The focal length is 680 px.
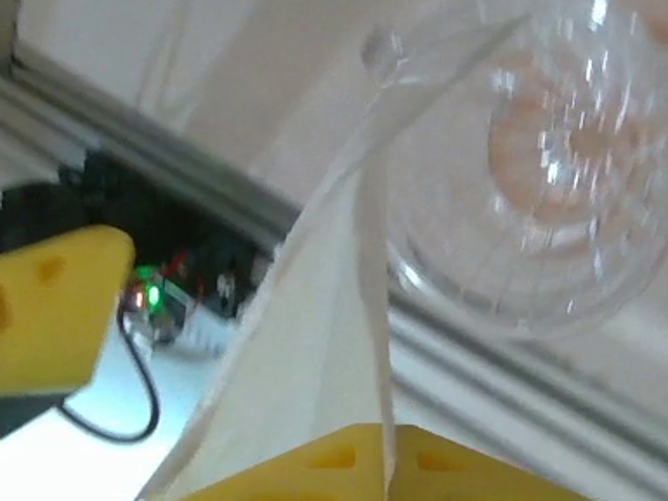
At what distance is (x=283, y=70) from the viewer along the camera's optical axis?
0.452 m

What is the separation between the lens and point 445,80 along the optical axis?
0.378 meters

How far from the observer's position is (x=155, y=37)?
527mm

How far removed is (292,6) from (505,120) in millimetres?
168

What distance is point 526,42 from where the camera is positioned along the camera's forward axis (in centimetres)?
34.6

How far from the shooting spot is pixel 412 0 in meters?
0.384

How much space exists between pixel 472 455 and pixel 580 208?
28.8 cm

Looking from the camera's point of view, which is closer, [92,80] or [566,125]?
[566,125]

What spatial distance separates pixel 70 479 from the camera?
0.735 metres

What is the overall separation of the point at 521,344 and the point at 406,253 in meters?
0.086

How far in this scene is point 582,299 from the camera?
35.1cm

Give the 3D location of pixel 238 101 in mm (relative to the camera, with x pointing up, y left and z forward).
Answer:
(106, 67, 484)

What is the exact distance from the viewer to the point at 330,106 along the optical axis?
435mm

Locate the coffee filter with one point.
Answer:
(306, 335)

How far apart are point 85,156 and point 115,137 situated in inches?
1.68

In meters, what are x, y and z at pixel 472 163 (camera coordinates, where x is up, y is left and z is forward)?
(0.049, -0.079, 0.379)

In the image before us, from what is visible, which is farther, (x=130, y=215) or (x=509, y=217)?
(x=130, y=215)

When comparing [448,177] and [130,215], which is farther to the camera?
[130,215]
